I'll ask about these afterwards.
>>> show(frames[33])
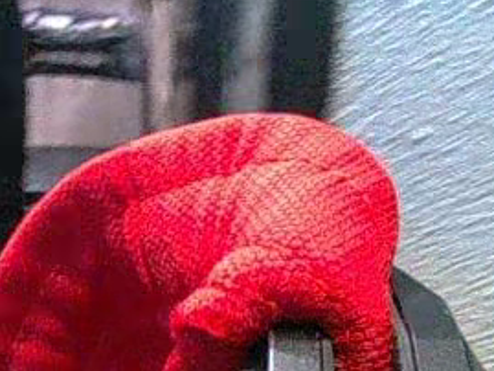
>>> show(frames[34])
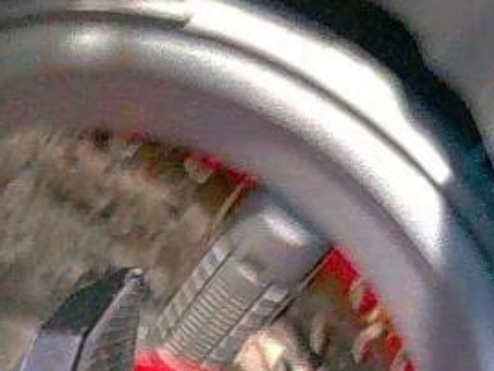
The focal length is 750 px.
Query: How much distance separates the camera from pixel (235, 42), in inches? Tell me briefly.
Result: 18.5in or so.
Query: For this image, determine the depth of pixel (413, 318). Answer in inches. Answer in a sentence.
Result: It's about 19.7in away.
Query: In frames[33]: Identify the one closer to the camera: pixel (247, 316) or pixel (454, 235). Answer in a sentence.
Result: Pixel (247, 316) is closest.
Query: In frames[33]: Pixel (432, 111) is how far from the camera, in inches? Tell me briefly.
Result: About 9.3in.
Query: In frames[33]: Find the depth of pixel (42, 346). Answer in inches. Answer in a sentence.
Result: I'd say 4.2in.
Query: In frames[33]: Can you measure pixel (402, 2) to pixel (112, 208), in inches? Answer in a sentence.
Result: It's about 5.9in.
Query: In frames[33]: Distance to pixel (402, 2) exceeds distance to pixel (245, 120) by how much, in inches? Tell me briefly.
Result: Just about 4.9in.
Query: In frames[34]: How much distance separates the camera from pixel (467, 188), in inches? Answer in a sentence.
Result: I'd estimate 18.3in.
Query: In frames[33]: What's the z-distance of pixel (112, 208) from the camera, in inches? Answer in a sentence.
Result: Pixel (112, 208) sits about 4.0in away.
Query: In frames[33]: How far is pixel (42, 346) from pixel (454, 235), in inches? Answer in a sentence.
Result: The distance is about 6.9in.
